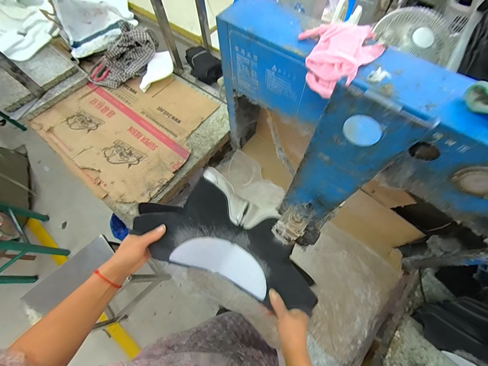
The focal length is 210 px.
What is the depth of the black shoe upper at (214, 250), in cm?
41.7
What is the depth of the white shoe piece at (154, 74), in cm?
84.8
